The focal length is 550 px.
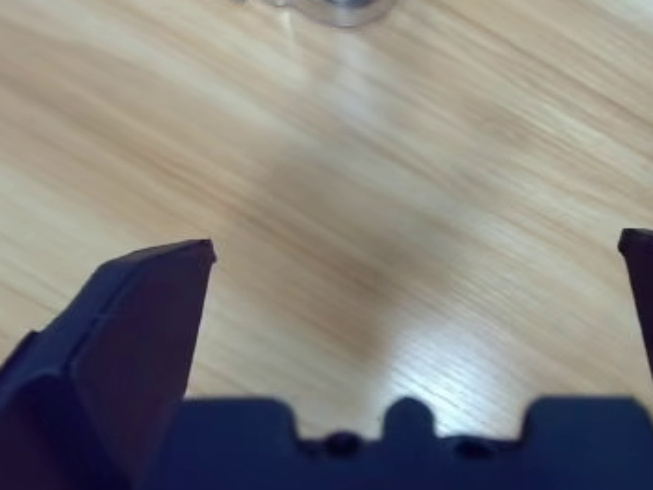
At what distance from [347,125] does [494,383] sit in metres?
0.153

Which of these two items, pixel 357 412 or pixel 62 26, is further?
pixel 62 26

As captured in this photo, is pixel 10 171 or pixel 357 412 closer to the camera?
pixel 357 412

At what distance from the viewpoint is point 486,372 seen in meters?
0.272

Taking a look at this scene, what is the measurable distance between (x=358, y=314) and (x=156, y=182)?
0.401ft

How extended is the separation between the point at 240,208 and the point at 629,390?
22.3 cm

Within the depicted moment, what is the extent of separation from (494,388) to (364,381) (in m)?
0.067

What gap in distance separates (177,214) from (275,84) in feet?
0.273

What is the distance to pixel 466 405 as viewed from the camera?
0.892ft

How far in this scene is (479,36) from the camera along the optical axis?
0.287m

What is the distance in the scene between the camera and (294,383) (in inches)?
11.07

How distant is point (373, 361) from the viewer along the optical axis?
10.96 inches

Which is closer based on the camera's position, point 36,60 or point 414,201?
point 414,201

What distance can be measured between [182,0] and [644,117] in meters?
0.249

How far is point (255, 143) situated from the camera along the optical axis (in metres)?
0.293

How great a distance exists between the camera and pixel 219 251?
29.1cm

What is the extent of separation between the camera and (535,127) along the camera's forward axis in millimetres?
280

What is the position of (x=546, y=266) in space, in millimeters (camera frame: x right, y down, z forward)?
(114, 11, 274)

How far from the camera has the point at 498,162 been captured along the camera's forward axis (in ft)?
0.921

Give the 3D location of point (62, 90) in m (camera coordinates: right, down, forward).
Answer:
(-0.132, -0.078, 0.304)

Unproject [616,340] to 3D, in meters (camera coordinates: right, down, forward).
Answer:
(0.150, 0.050, 0.267)
